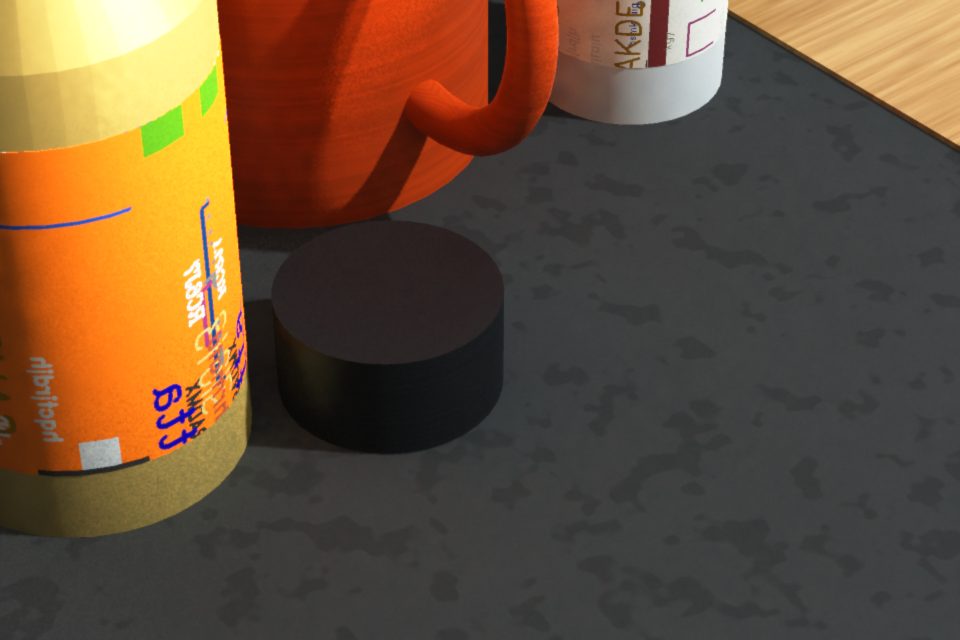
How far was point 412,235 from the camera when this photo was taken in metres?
0.432

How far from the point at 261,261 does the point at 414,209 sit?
0.119 feet

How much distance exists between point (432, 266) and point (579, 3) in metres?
0.090

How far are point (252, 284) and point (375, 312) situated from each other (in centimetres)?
5.1

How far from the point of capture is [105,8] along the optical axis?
34.1 cm

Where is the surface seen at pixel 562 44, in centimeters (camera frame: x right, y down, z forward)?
(1.8, -6.1, 49.5)

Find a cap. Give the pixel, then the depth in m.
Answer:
[389, 336], 0.408 m

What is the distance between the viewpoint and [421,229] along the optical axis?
1.422ft

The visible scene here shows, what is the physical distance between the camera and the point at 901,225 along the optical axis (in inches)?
18.56

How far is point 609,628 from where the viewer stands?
0.382 metres

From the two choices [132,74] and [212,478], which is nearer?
[132,74]

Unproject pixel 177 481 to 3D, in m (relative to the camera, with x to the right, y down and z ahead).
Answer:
(-0.054, 0.029, 0.399)

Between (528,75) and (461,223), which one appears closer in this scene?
(528,75)

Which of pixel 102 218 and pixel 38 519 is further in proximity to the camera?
pixel 38 519

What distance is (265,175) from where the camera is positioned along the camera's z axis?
1.517 feet

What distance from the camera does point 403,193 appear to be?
47.4 cm

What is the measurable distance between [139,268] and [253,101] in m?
0.092

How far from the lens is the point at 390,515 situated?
1.323 ft
